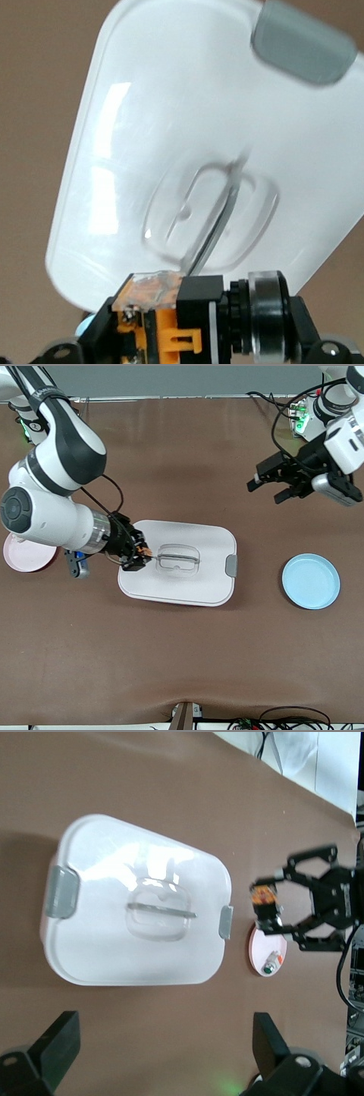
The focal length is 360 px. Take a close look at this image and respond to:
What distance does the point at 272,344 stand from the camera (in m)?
0.12

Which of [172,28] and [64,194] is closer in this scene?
[172,28]

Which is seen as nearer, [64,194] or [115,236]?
[64,194]

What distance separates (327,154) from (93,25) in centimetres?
26.8

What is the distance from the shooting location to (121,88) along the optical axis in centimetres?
24.4

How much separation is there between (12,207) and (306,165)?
0.42 meters

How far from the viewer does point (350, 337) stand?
0.64 metres

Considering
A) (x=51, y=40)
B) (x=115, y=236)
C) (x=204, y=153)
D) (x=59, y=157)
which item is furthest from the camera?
(x=59, y=157)

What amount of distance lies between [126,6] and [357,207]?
0.23 m

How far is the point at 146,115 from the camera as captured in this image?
9.98 inches

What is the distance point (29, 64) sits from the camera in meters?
0.41

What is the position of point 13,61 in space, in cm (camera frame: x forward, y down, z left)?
(40.7, -12.9, 17.7)

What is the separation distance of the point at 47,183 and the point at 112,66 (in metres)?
0.30

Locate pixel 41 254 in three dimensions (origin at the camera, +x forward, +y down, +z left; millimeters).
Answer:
(577, 109, 210)

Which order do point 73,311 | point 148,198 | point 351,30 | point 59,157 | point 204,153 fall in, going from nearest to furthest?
point 204,153
point 148,198
point 351,30
point 59,157
point 73,311

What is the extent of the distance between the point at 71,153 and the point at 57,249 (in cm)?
10.5

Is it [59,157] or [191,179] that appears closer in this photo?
[191,179]

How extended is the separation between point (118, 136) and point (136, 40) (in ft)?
0.23

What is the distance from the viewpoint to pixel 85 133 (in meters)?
0.27

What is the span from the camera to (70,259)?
0.35m

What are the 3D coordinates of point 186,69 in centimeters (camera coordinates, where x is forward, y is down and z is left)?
(22.8, -7.0, -0.3)

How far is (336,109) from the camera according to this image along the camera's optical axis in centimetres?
22.9

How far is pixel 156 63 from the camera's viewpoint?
0.748 ft
